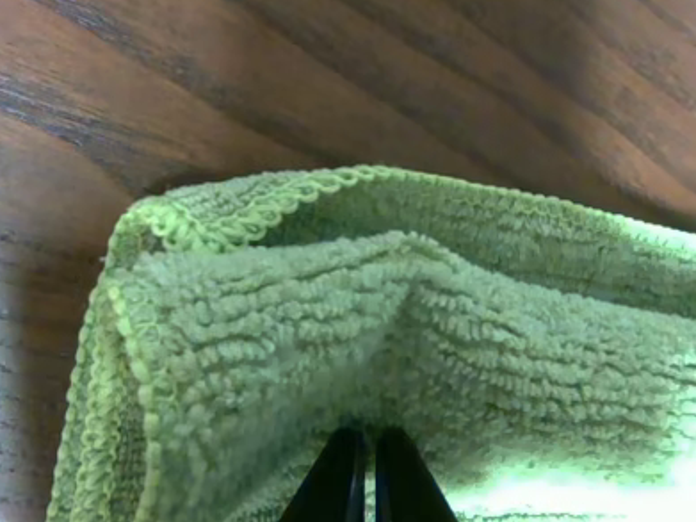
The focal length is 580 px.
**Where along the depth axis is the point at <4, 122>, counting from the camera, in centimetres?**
7.9 centimetres

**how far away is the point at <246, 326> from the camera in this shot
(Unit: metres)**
0.070 metres

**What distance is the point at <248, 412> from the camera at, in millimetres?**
70 millimetres

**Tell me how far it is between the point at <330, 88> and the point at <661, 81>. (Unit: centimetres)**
7.7 centimetres

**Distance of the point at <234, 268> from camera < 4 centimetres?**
no

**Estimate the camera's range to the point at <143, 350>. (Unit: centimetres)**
6.6 centimetres

